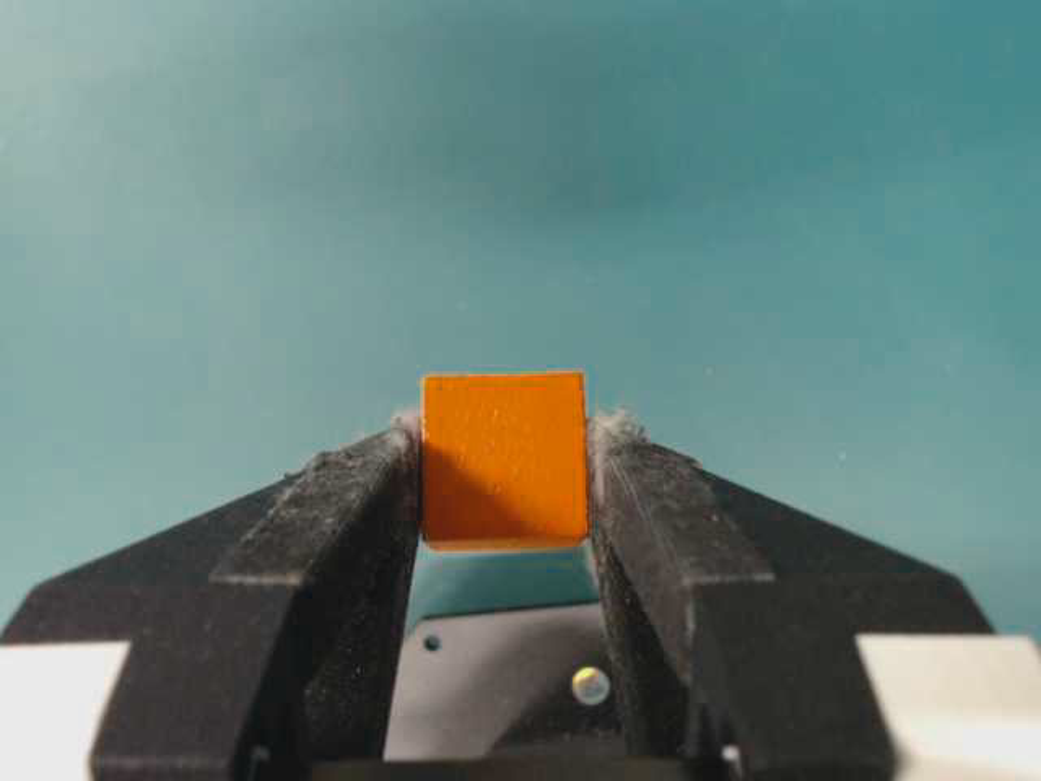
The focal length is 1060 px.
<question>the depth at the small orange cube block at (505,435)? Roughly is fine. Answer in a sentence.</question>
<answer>Seen from the camera, the small orange cube block at (505,435) lies at a depth of 0.14 meters.</answer>
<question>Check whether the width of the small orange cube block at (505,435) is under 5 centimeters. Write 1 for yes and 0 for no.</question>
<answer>1</answer>
